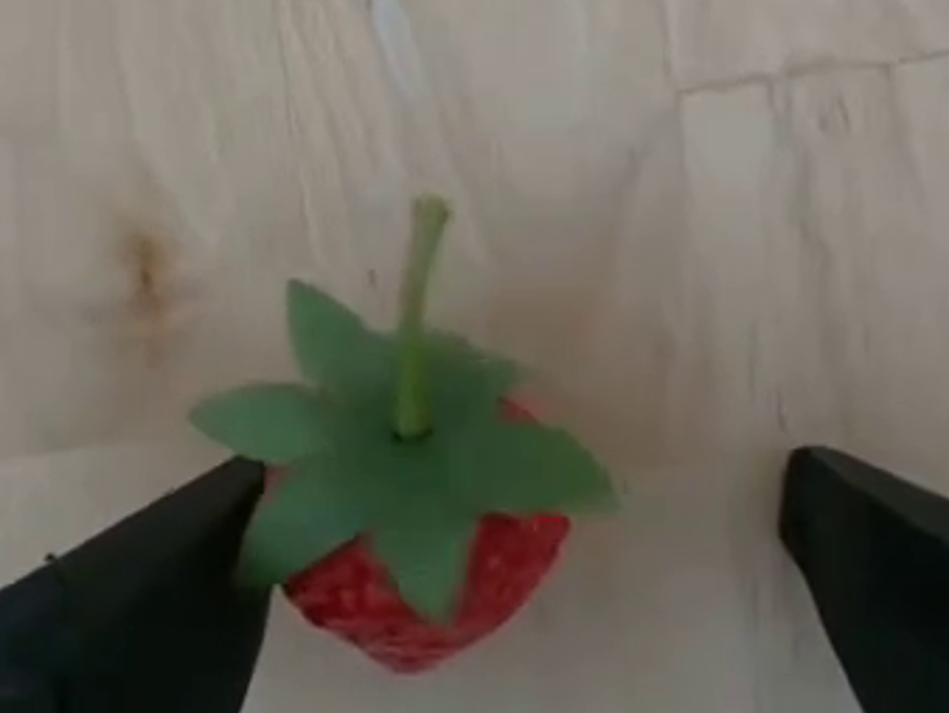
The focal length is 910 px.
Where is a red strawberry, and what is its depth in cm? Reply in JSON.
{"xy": [408, 526], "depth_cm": 8.8}
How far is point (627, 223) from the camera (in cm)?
11.3
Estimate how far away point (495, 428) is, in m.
0.094
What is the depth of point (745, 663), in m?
0.114
